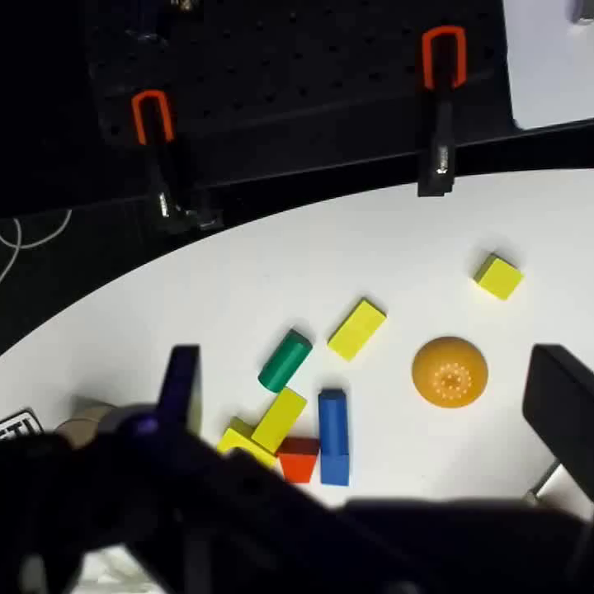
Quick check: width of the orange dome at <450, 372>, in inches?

2.8 inches wide.

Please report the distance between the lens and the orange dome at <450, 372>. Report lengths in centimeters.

Close to 58.4 centimeters.

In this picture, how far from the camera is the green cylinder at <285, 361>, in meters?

Maybe 0.613 meters.

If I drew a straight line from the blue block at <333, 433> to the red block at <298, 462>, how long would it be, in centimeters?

5.0 centimeters

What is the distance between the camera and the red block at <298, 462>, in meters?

Looks like 0.624 meters.

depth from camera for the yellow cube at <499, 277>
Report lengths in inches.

About 21.9 inches.

